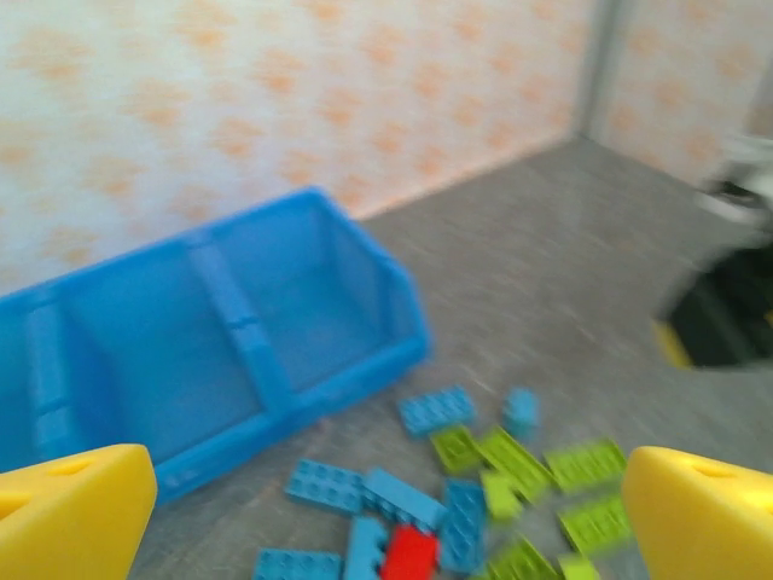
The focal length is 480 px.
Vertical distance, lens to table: 401 mm
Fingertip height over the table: 312 mm
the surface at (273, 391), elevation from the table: 75 mm
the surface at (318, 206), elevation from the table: 96 mm
